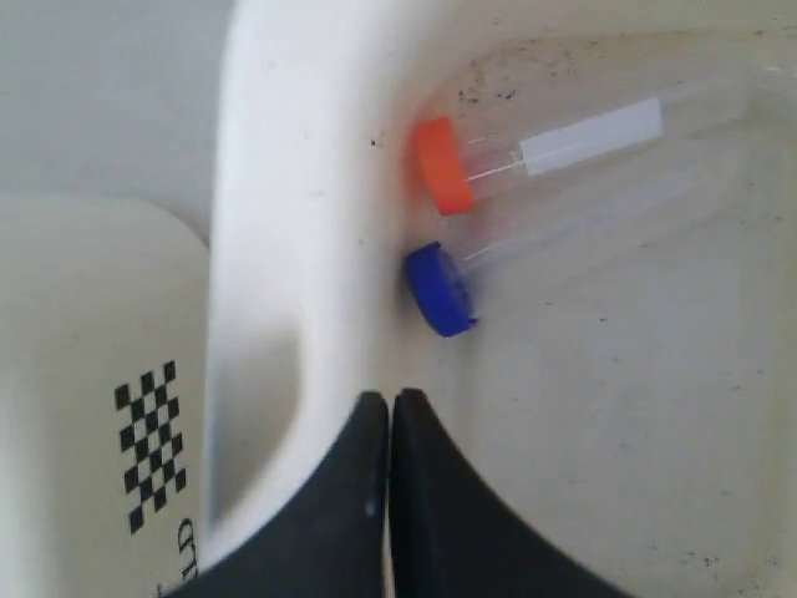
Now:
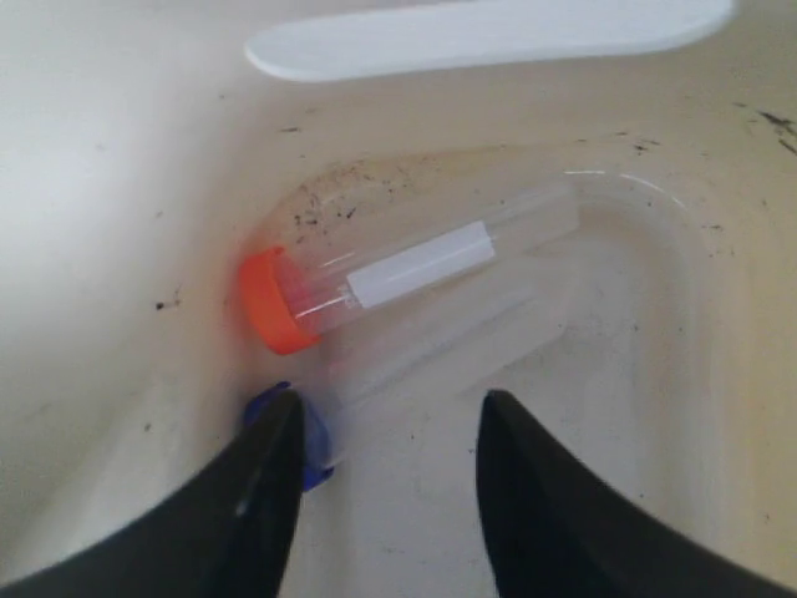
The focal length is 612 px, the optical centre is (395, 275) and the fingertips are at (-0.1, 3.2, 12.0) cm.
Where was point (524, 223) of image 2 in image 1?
[692, 107]
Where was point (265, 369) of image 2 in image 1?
[422, 230]
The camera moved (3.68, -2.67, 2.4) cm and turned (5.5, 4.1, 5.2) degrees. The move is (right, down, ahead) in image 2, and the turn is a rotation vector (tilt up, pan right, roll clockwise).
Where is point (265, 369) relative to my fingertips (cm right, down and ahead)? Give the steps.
Same point in image 1: (422, 230)
Lens distortion: small
With the camera's turn undone = (422, 230) rotated by (-5.5, -4.1, -5.2) degrees = (377, 289)
Disparity in x = 377 - 265 = 112 px
Pixels from centre = 377 - 395 = -18 px
Depth = (focal length * move right - pixels from centre * move ahead) / disparity = (612 * 3.68 - (-18) * 2.4) / 112 = (2252.16 - (-43.2)) / 112 = 2295.36 / 112 = 20.5 cm
Right of the camera = (x - centre x) * depth / focal length = (265 - 395) * 20.5 / 612 = -4.4 cm
Down from the camera = (y - centre y) * depth / focal length = (369 - 275) * 20.5 / 612 = 3.1 cm
Offset = (right, down, depth) - fingertips = (-4.4, 3.1, 20.5) - (-0.1, 3.2, 12.0) = (-4.3, -0.1, 8.5) cm
Is that point where the fingertips would close? no
